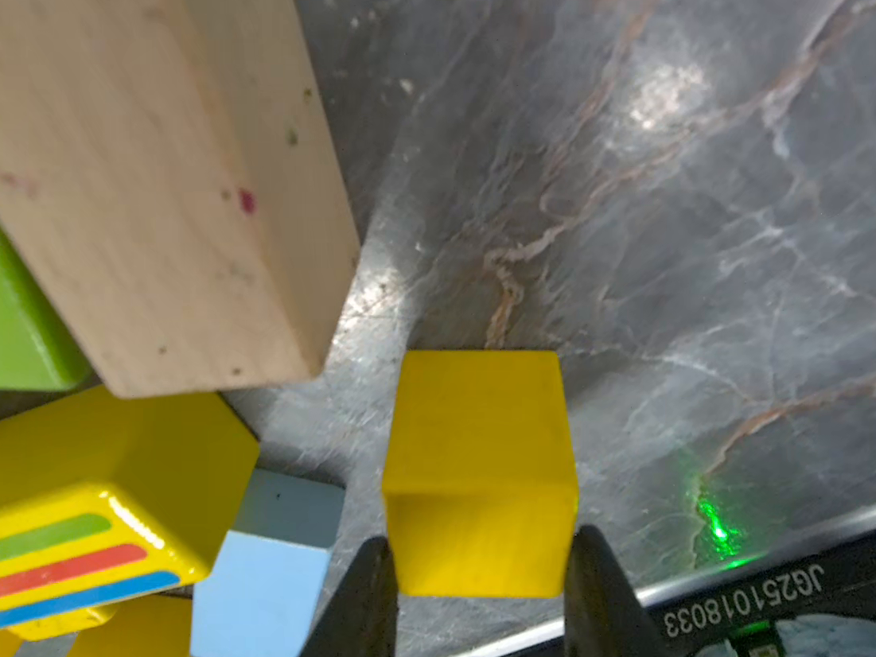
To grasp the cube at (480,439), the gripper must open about 1.2in.
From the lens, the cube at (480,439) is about 3.5in away.
